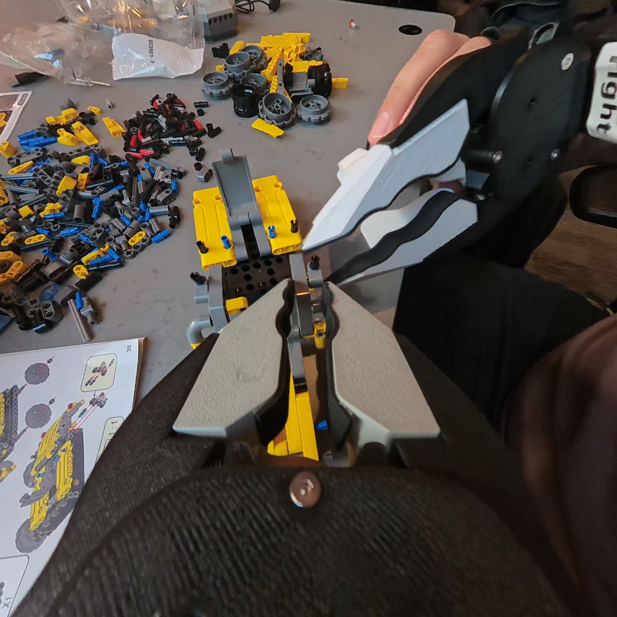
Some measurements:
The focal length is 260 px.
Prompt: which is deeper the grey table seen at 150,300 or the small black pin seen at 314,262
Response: Probably the grey table.

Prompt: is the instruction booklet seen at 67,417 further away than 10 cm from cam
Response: yep

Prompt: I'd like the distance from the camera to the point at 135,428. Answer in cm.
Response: The depth is 6.4 cm.

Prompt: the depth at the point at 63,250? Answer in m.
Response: About 0.218 m from the camera.

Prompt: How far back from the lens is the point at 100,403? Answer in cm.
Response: Around 16.4 cm.

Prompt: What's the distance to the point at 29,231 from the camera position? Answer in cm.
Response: Approximately 22.0 cm.

